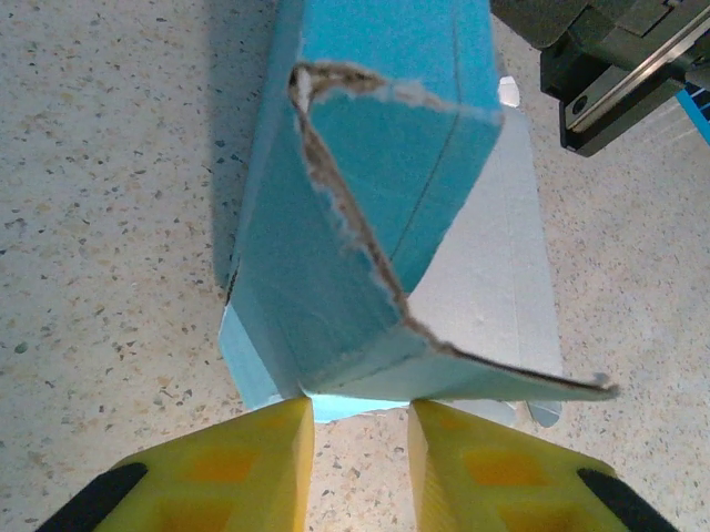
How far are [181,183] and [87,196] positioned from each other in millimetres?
35

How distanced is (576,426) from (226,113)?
243 millimetres

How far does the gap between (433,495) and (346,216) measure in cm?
4.6

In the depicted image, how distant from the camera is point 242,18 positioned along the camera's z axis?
0.743 feet

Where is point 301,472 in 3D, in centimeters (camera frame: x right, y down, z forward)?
(-1.0, 3.9, 8.0)

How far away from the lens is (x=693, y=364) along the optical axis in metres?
0.30

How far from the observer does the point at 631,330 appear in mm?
285

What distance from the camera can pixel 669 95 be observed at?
0.370 feet

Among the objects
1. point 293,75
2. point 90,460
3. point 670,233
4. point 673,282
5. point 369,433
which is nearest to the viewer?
point 293,75

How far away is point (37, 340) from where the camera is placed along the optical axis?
0.458ft

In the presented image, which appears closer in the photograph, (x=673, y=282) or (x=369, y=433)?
(x=369, y=433)

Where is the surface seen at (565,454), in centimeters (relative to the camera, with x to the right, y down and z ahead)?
(3.3, 2.9, 6.6)

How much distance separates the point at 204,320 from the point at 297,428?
101 millimetres

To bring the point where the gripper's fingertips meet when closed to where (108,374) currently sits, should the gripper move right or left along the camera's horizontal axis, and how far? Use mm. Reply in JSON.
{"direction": "left", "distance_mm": 85}

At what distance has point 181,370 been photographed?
156mm

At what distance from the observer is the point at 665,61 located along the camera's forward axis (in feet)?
0.35

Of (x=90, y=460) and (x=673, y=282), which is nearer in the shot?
(x=90, y=460)

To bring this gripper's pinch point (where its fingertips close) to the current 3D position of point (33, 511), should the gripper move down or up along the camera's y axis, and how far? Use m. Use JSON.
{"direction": "down", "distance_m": 0.038}

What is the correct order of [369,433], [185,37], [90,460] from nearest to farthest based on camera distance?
[90,460] → [369,433] → [185,37]

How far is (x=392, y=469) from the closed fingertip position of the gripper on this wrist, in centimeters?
10.0

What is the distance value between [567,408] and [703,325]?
0.596ft

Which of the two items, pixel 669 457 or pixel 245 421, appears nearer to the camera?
pixel 245 421

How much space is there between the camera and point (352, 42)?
2.00 inches

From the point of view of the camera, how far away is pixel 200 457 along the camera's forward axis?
6.9 centimetres

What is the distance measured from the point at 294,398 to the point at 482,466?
0.126ft

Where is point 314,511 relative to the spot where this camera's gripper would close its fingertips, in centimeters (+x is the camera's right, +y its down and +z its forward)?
(-1.6, 5.7, 6.6)

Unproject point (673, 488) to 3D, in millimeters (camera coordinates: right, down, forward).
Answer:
(187, 131, 251)
